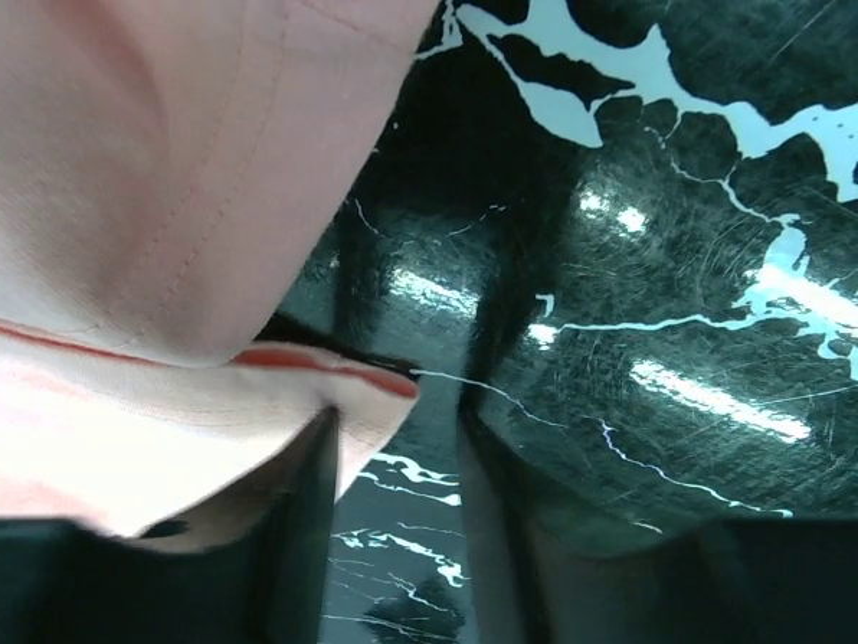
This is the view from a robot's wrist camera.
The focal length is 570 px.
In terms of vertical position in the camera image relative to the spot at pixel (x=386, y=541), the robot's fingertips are further up.
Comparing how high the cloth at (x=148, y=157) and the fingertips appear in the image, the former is higher.
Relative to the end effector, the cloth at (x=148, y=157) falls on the left.
